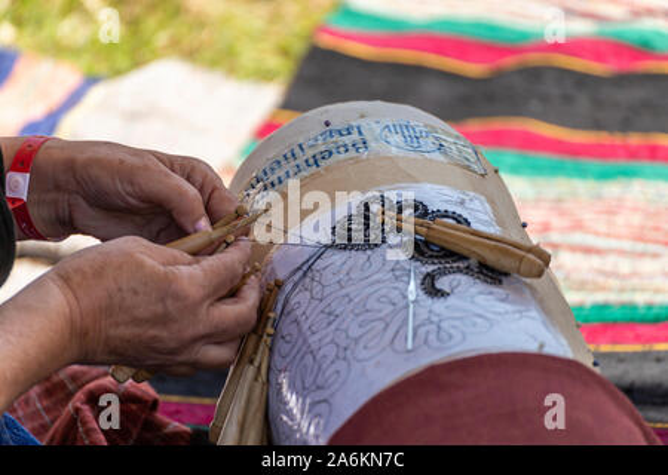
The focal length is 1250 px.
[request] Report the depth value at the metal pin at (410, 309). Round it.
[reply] 60 centimeters
